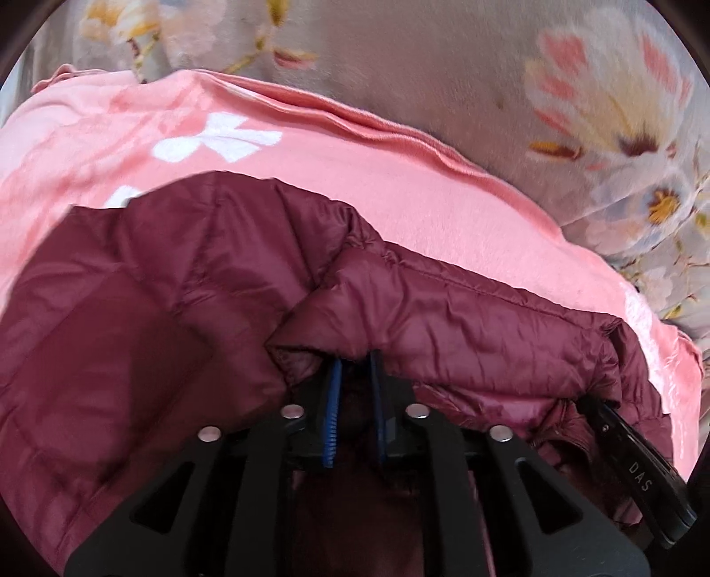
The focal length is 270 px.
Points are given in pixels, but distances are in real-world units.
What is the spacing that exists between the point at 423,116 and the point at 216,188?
0.19 metres

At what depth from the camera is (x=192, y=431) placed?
76 millimetres

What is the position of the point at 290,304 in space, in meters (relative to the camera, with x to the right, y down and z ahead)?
(-0.028, 0.008, 0.120)

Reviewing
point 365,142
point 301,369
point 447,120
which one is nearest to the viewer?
point 301,369

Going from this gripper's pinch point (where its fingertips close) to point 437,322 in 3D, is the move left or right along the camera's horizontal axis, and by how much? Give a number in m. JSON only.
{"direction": "right", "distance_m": 0.039}

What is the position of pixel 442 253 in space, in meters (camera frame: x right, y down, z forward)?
(0.058, -0.022, 0.175)

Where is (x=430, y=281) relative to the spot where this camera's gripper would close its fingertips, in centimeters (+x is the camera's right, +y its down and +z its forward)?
(3.8, -3.8, 0.4)

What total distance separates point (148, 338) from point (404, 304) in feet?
0.38

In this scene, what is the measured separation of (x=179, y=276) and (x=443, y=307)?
0.13 m

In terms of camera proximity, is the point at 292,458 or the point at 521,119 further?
the point at 521,119

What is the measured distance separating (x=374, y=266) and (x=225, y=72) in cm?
28.2

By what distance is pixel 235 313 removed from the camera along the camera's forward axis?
10.9cm

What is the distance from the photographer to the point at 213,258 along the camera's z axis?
116mm

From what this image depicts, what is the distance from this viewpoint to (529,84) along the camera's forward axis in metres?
0.14

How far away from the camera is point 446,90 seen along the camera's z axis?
7.07 inches

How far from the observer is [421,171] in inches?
9.30

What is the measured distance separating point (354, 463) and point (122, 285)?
0.427 ft

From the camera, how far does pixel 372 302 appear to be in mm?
121

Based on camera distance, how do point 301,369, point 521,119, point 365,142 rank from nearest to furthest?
point 301,369
point 521,119
point 365,142

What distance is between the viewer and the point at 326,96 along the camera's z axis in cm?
22.0

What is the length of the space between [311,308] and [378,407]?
5.0cm

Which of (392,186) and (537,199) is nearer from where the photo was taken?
(392,186)

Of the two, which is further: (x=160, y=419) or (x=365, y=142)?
(x=365, y=142)

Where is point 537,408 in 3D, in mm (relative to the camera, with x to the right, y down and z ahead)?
(106, 71, 122)

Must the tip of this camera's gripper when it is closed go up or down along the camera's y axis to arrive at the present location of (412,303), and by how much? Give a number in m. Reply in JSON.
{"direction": "up", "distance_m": 0.027}

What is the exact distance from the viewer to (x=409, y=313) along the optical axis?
0.12 metres

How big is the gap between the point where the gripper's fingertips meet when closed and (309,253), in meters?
0.06
